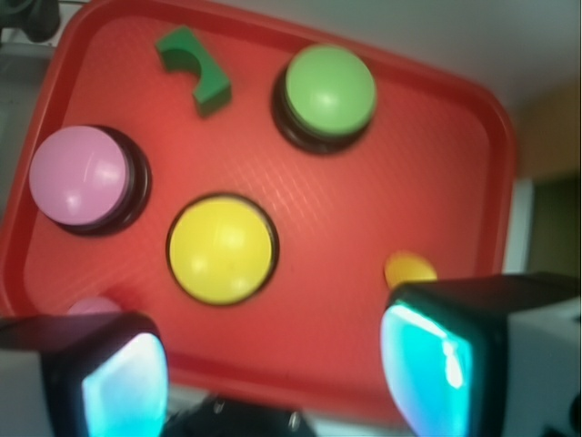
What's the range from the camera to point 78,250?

approx. 9.3 in

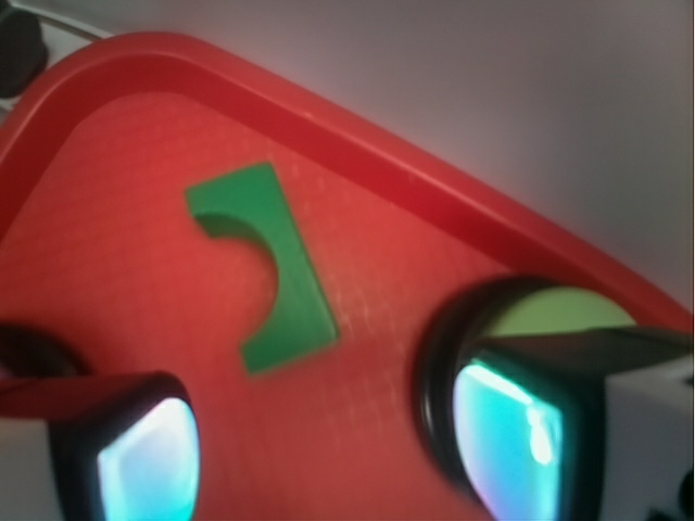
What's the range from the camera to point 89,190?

approx. 5.7 in

